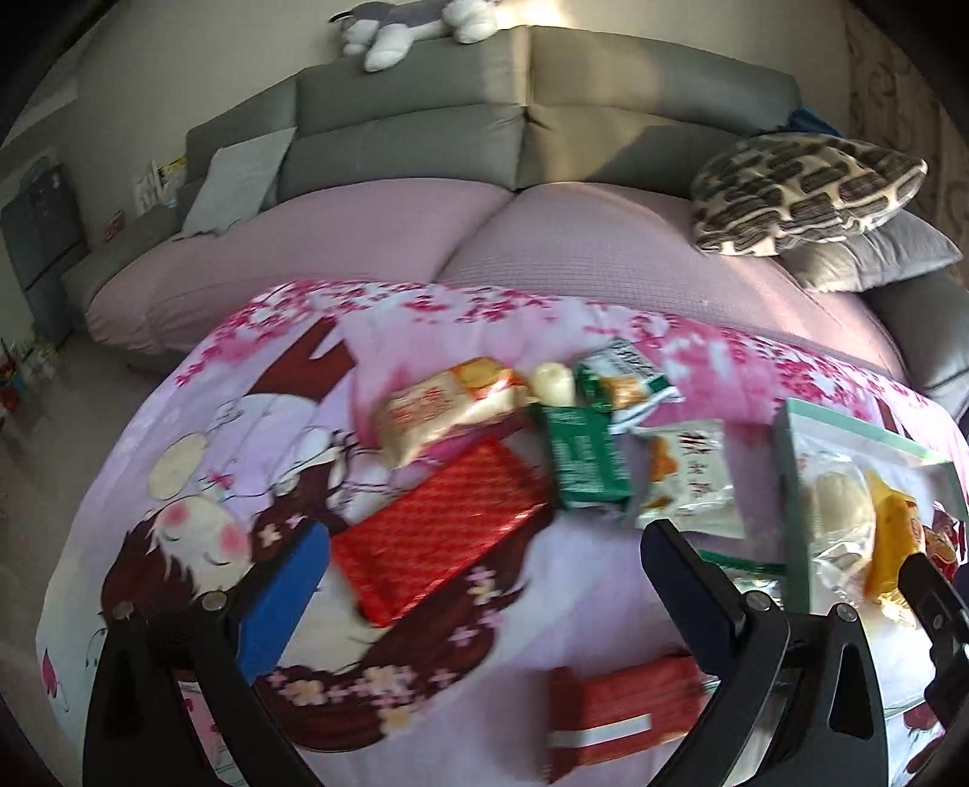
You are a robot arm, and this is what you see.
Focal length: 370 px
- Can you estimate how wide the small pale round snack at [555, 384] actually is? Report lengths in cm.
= 2.9
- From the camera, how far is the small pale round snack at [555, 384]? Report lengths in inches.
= 9.0
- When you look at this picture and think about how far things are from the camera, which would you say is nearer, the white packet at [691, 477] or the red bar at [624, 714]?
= red bar
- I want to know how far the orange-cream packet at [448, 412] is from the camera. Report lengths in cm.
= 21.2
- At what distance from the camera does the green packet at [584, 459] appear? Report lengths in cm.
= 19.1
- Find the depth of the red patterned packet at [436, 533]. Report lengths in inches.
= 7.4
